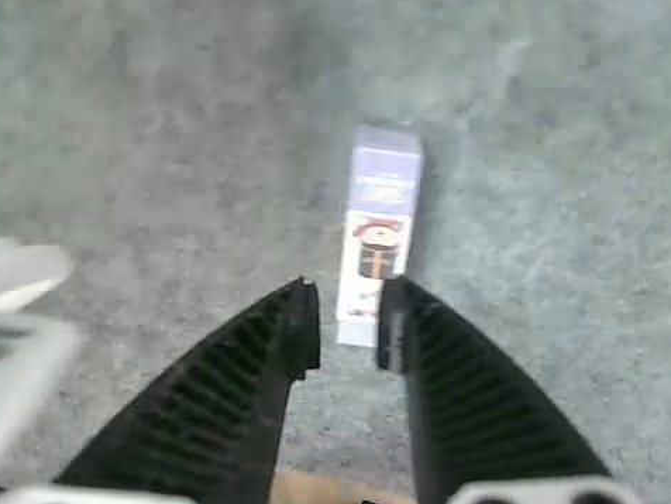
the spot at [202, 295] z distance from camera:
19 centimeters
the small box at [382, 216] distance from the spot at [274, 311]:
5 centimeters
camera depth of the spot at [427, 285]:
18 centimeters
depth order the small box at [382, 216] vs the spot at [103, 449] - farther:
the small box at [382, 216]
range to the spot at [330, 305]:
19 centimeters
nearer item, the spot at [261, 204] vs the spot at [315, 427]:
the spot at [261, 204]
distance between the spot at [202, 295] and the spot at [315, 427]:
6 centimeters
